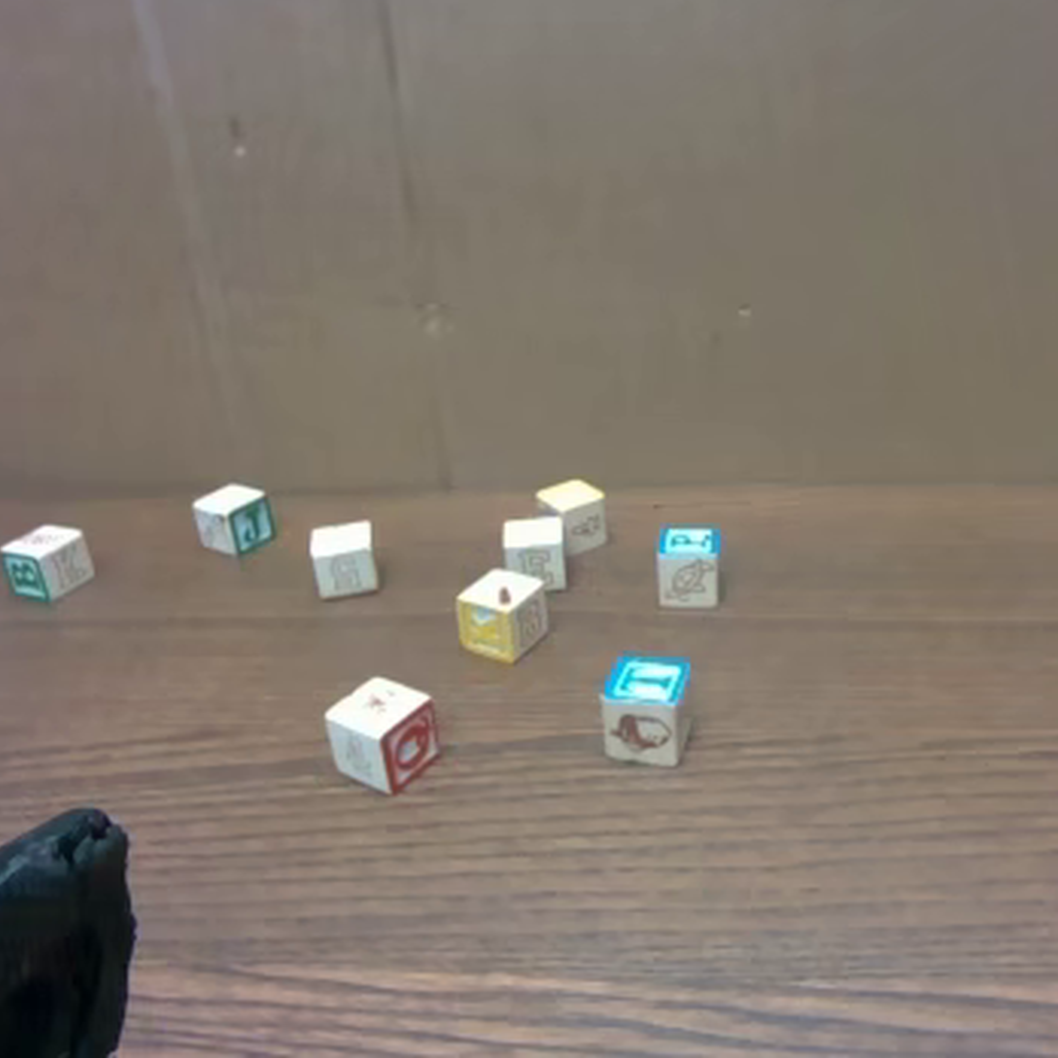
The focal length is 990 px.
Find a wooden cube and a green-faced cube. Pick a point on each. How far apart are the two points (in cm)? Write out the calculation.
Wooden cube: pixel (381, 722), depth ≈ 37.9 cm
Green-faced cube: pixel (232, 512), depth ≈ 56.7 cm
Offset across the image ≈ 15.8 cm
Depth offset = 56.7 − 37.9 = 18.8 cm
Total distance = √(offset across the image² + depth offset²) = √(15.8² + 18.8²) = 24.6 cm
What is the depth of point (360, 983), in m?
0.305
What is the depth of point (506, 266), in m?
0.593
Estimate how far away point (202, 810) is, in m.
0.380
